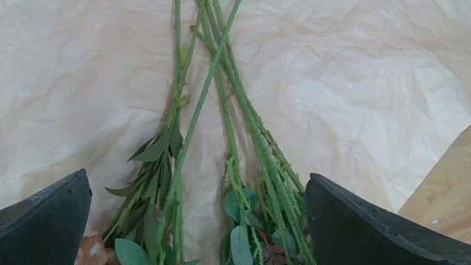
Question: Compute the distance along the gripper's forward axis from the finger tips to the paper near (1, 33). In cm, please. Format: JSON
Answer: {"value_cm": 18.9}

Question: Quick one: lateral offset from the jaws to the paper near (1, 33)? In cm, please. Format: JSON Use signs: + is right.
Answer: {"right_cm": -17.1}

